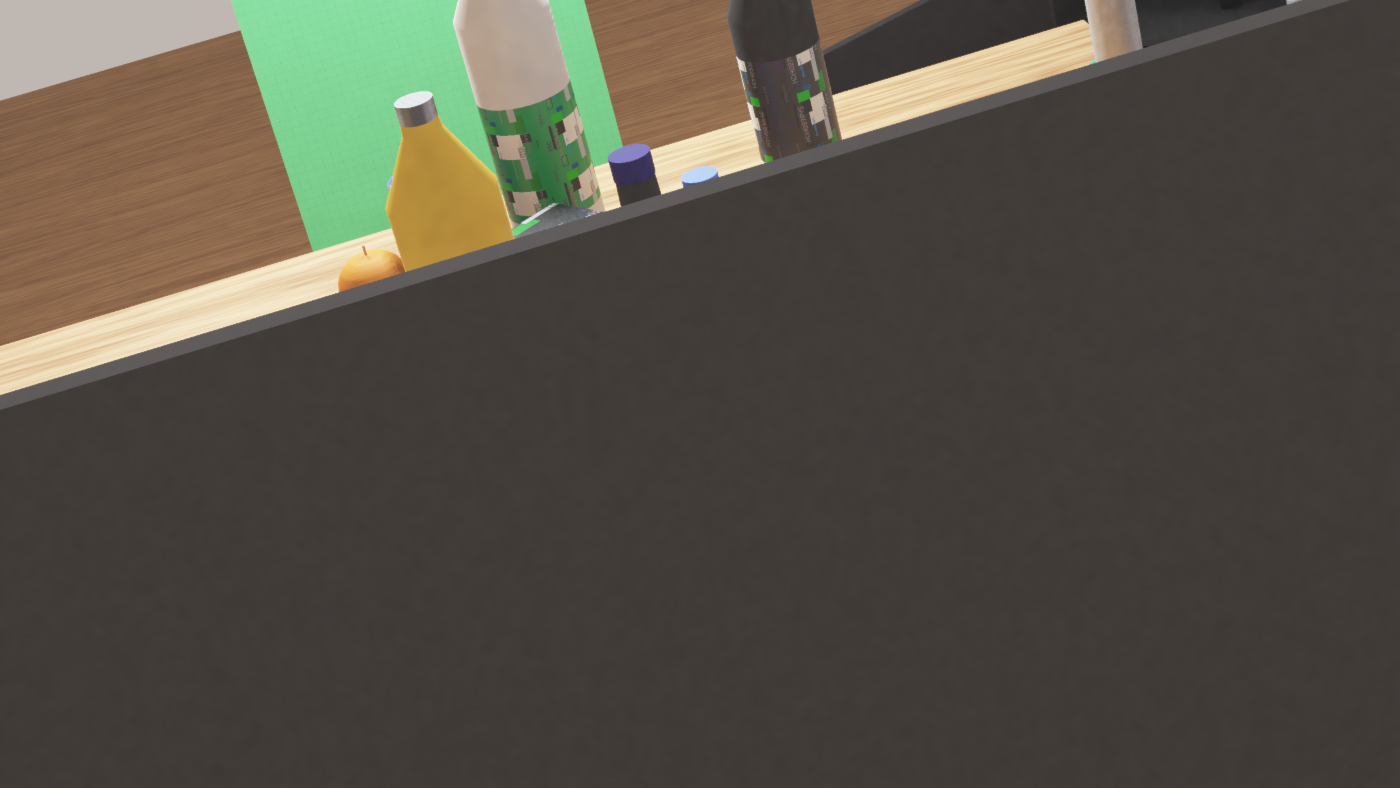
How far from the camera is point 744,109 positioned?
528.2cm

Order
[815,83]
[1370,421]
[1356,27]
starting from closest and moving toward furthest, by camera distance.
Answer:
1. [1356,27]
2. [1370,421]
3. [815,83]

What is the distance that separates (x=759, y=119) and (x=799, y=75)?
5.9 centimetres

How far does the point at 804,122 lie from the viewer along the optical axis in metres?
2.415

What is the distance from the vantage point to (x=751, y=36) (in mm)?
2382

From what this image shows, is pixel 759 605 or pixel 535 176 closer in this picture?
pixel 759 605

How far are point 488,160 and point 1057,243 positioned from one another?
6.438ft

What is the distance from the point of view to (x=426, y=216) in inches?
79.76

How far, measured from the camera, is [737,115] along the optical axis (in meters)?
5.262

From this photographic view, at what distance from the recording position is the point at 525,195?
8.076ft

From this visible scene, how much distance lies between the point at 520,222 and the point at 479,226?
44.5 cm

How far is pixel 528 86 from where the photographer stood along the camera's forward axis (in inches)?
94.93

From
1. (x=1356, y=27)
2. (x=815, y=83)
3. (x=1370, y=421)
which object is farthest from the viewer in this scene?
(x=815, y=83)

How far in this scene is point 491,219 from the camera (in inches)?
80.55

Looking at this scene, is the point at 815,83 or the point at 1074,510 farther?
the point at 815,83

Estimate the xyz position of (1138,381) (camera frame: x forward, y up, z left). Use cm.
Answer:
(156.8, 0.7, -25.4)

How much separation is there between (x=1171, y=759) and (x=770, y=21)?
91.2cm

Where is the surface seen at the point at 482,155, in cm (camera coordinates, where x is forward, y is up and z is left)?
(341.0, 30.0, 27.4)

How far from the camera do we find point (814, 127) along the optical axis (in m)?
2.421

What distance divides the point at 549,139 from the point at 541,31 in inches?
3.88

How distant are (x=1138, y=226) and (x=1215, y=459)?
163 mm

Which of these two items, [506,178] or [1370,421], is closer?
[1370,421]

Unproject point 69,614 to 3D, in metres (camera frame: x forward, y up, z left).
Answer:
(1.486, -0.121, 0.346)
